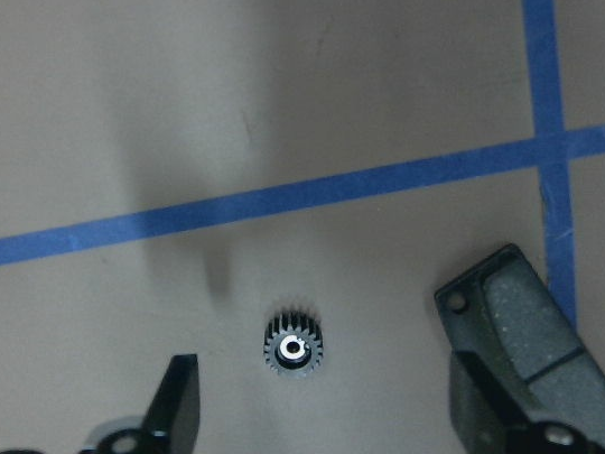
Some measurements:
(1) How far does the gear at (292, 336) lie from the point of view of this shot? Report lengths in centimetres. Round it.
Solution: About 19 centimetres
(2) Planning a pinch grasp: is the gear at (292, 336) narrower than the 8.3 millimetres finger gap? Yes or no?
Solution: No
